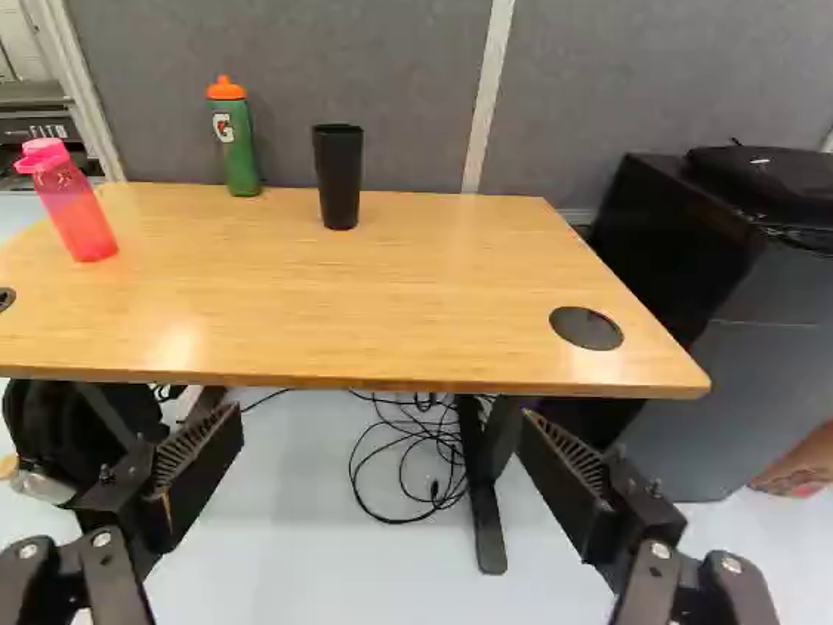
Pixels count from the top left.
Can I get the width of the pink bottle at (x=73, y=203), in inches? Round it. Best guess: 3 in.
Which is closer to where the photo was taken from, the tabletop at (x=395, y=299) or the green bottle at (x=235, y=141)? The tabletop sits closer.
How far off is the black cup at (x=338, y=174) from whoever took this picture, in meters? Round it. The black cup at (x=338, y=174) sits about 0.61 m away.
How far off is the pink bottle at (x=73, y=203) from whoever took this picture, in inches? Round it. That's 20 in.
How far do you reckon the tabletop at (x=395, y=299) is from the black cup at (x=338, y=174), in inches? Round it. Just about 10 in.
